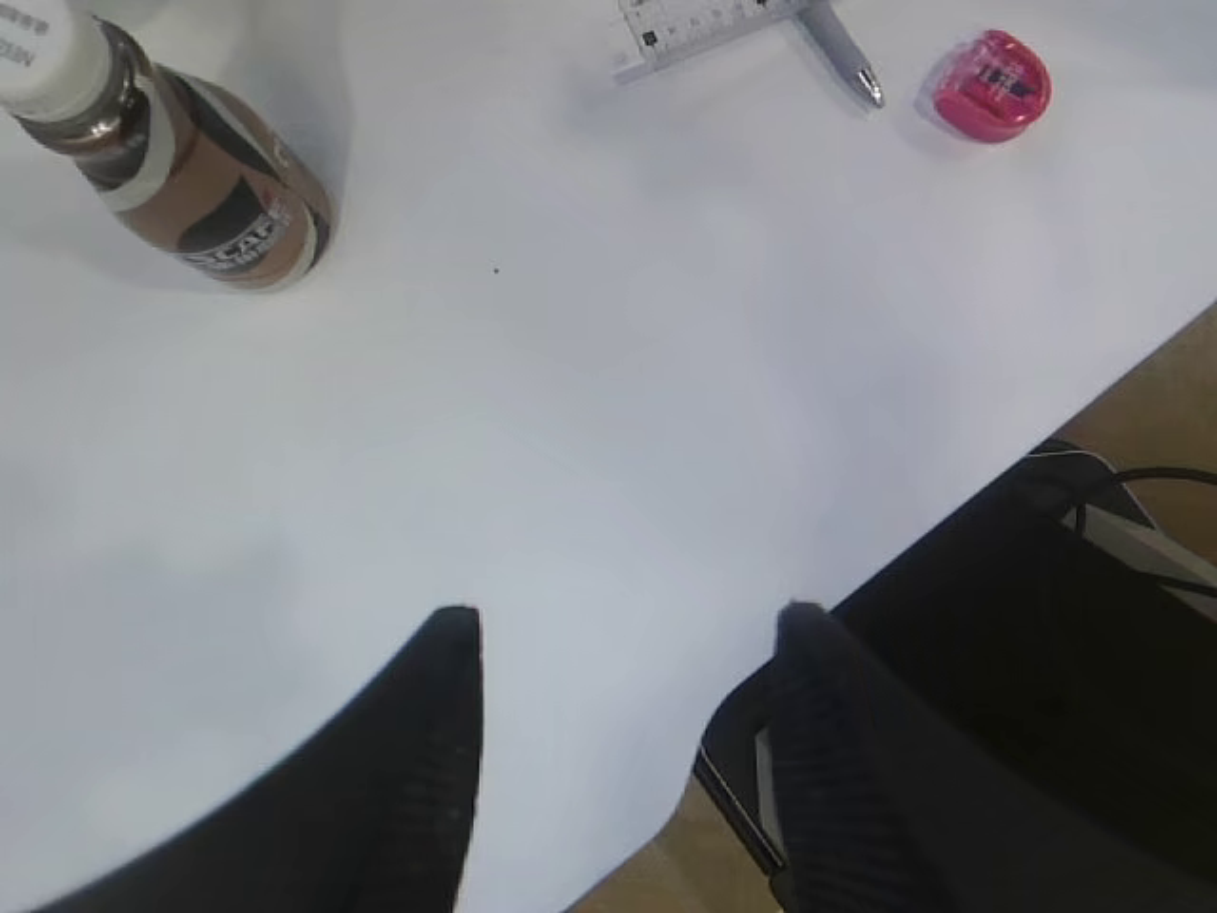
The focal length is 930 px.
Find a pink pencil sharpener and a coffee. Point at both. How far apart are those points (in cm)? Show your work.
Pink pencil sharpener: pixel (985, 86), depth ≈ 37.6 cm
Coffee: pixel (193, 172), depth ≈ 28.6 cm
Offset across the image ≈ 28.2 cm
Depth offset = 37.6 − 28.6 = 9.0 cm
Total distance = √(offset across the image² + depth offset²) = √(28.2² + 9.0²) = 29.6 cm
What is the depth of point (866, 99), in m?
0.392
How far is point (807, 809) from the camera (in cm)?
10.2
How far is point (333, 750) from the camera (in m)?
0.083
